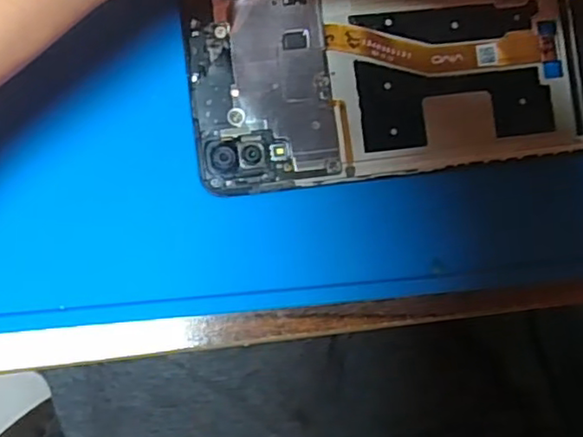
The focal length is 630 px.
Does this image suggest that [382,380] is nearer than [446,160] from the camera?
No

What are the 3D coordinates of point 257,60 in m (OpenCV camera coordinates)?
(-0.011, -0.051, 0.200)

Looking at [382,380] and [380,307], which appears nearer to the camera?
[380,307]

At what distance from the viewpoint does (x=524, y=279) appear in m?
0.215

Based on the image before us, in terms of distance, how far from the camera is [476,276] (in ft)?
0.698

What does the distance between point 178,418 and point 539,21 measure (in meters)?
0.245

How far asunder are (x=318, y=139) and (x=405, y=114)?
0.032 meters

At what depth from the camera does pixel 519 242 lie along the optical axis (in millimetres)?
215

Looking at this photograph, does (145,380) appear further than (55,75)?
Yes

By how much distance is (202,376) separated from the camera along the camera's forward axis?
309mm

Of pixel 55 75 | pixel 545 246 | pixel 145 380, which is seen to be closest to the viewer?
pixel 55 75

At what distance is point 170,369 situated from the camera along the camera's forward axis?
0.313m

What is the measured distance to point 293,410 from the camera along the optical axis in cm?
34.7

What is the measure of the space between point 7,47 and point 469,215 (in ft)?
0.489

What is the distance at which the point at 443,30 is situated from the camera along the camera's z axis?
0.695 ft

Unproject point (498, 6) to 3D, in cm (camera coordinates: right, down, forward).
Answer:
(7.0, -7.2, 21.4)

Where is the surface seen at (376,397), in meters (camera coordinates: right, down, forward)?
(0.057, 0.120, 0.433)

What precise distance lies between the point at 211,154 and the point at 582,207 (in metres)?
0.126

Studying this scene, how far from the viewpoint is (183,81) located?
0.650 ft

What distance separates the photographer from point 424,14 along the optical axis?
211mm

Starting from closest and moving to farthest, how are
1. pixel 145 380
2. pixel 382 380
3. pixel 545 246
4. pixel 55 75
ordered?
pixel 55 75 < pixel 545 246 < pixel 145 380 < pixel 382 380

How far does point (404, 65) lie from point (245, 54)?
5.3cm

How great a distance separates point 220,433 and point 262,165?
0.608 ft
